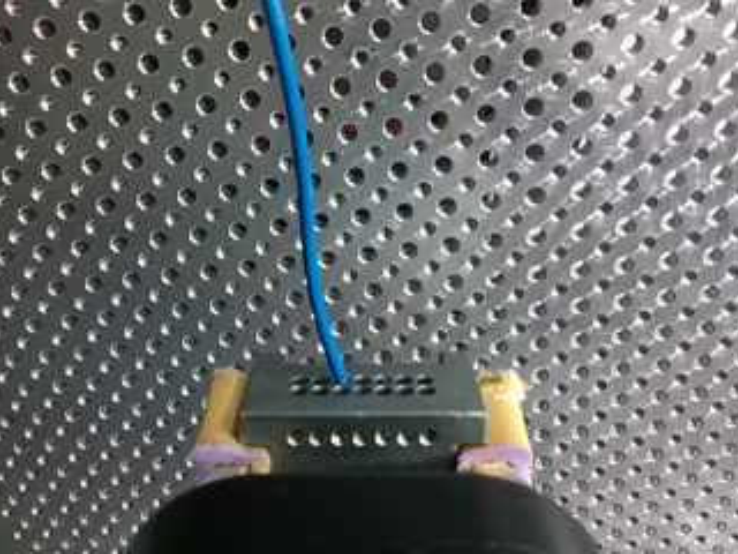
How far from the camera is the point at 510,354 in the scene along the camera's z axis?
1.178 feet

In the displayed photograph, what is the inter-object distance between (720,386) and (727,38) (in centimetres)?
17.5

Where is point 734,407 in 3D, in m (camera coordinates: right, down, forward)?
(0.192, 0.069, 0.368)

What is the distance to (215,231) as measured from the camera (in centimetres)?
33.4

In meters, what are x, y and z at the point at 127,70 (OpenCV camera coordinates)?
(-0.104, -0.089, 0.300)

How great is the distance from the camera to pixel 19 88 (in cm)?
30.9

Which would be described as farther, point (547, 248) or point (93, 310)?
point (93, 310)

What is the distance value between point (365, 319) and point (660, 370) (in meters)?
0.154

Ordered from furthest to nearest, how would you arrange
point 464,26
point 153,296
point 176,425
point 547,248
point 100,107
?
point 176,425 → point 153,296 → point 547,248 → point 100,107 → point 464,26

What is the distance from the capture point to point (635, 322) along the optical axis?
0.347m

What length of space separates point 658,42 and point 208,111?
0.191m

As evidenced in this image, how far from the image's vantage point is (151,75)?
0.987ft

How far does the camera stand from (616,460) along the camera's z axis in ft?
1.281

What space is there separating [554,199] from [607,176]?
24mm

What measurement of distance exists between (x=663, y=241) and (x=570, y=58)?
0.318 feet

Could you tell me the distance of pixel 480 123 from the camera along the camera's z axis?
0.305 metres

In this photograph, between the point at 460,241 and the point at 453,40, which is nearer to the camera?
the point at 453,40

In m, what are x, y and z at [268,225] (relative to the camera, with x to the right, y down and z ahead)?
(-0.048, -0.025, 0.331)

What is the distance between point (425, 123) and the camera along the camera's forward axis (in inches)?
12.03

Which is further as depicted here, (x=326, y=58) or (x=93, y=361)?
(x=93, y=361)

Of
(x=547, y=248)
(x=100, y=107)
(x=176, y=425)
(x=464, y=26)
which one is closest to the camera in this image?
(x=464, y=26)

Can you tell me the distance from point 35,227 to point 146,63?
3.96 inches

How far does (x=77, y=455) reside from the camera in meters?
0.408
